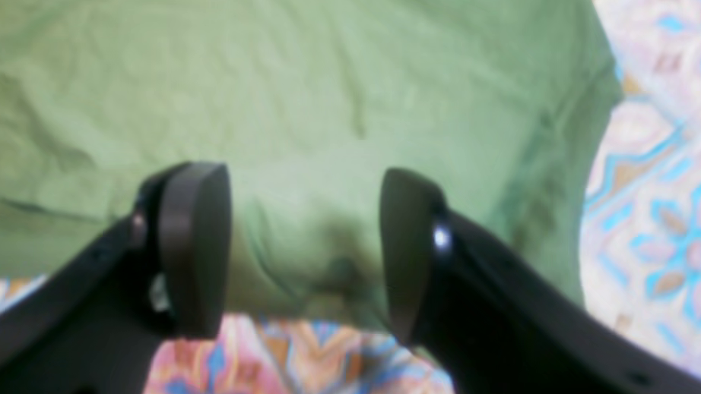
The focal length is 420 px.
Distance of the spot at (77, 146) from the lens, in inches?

~11.0 in

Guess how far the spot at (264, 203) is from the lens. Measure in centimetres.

~26.1 cm

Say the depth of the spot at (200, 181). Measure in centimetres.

~8.8 cm

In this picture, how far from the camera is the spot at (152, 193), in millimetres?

~84 mm

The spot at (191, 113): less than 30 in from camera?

yes

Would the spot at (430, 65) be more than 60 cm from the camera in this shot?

no

